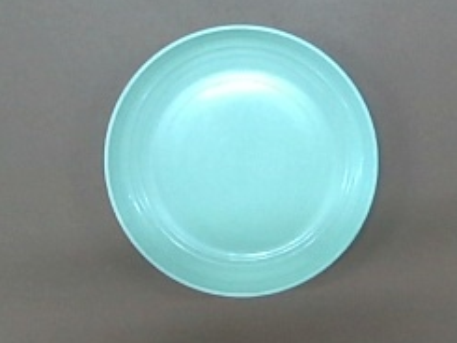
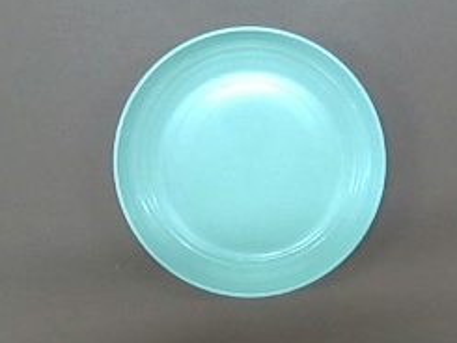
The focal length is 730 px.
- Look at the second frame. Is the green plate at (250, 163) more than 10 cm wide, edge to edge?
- Yes.
